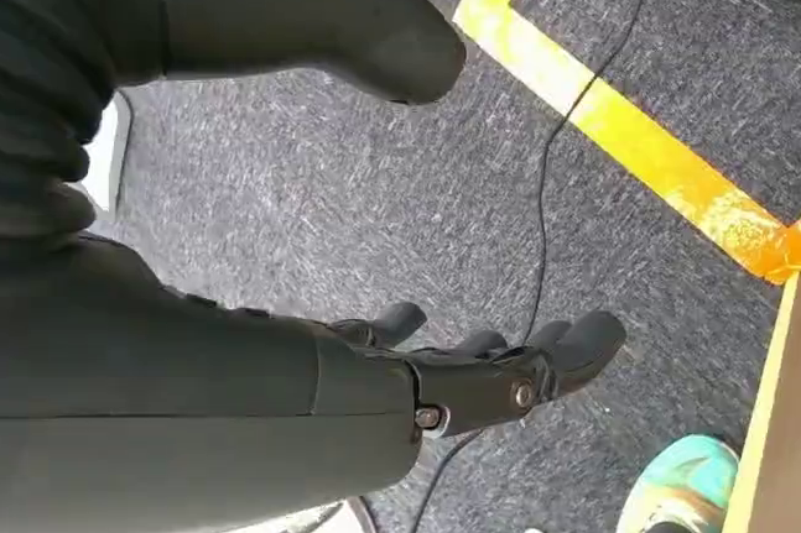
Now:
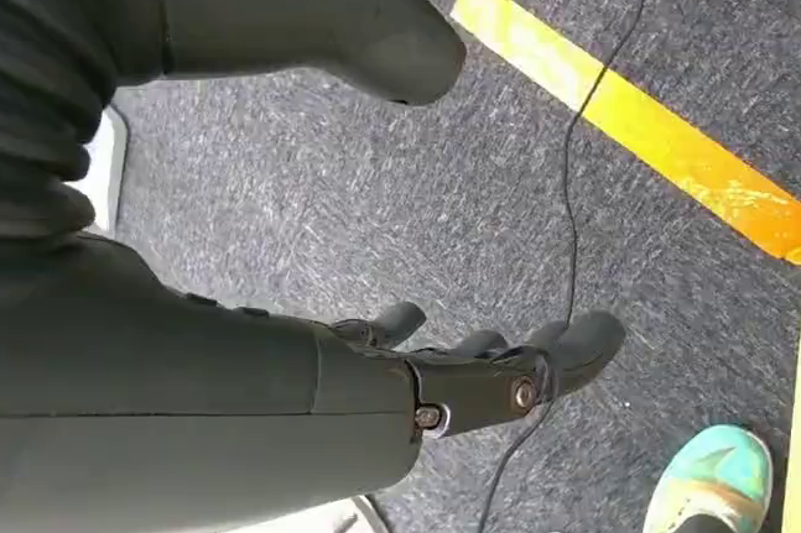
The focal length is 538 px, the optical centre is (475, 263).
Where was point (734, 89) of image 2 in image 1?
[725, 110]
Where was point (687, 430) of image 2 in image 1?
[664, 438]
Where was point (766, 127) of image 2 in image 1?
[754, 149]
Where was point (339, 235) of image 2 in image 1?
[335, 229]
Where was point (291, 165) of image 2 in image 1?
[291, 157]
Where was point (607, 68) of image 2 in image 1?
[597, 78]
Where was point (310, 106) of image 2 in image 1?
[311, 101]
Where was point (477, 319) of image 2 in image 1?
[466, 319]
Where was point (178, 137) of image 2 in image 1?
[181, 123]
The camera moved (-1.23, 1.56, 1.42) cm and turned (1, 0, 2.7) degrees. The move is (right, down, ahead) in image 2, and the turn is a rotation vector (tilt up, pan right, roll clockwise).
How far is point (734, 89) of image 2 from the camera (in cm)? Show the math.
In image 1: (725, 110)
Lens distortion: small
Without the rotation = (725, 110) rotated by (-1, 0, -2.7) degrees = (717, 109)
Shift in y = 109 - 89 = 20 px
Pixels from centre = 109 - 263 = -154 px
Depth = (focal length * move down - pixels from centre * move ahead) / shift = (538 * 1.56 - (-154) * 1.42) / 20 = (839.28 - (-218.68)) / 20 = 1057.96 / 20 = 52.9 cm
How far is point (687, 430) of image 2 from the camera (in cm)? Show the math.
In image 1: (664, 438)
Lens distortion: small
Without the rotation = (664, 438) rotated by (-1, 0, -2.7) degrees = (673, 439)
Shift in x = 673 - 687 = -14 px
Pixels from centre = 673 - 475 = 198 px
Depth = (focal length * move right - pixels from centre * move ahead) / shift = (538 * (-1.23) - 198 * 1.42) / (-14) = (-661.74 - 281.16) / (-14) = -942.9 / (-14) = 67.3 cm
